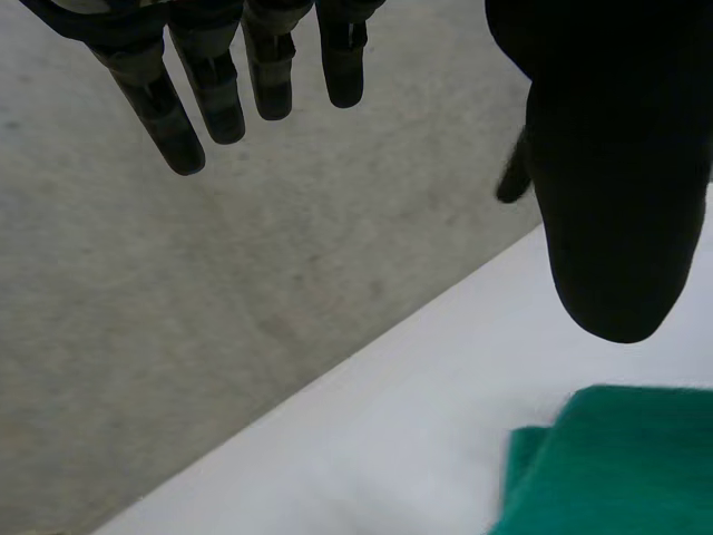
range the surface at (80, 394) to the surface at (40, 139): 0.322 metres
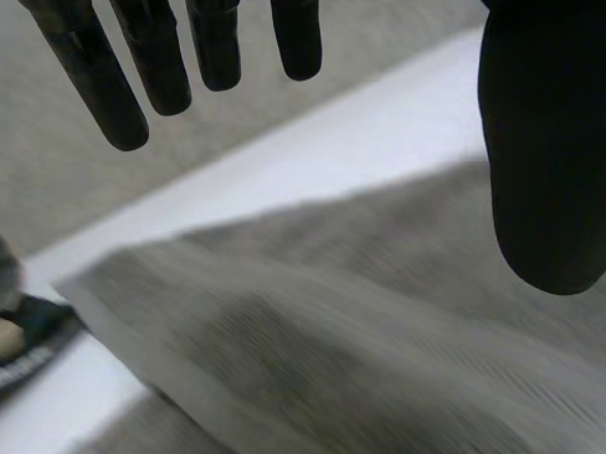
range the surface at (21, 115) to the surface at (248, 204): 0.347 metres
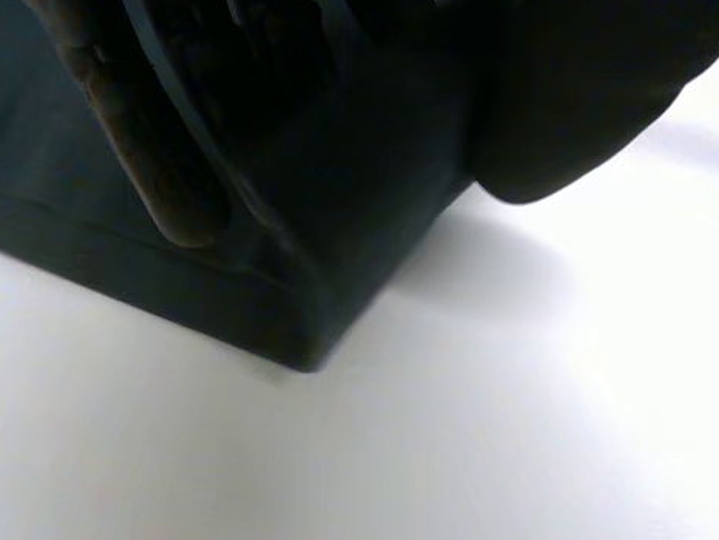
range the surface at (184, 320) to the surface at (531, 529): 0.161 metres
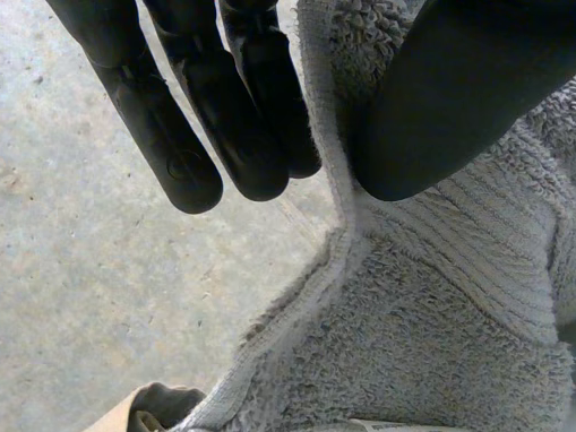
range the surface at (307, 224) to the surface at (320, 195): 0.052 metres
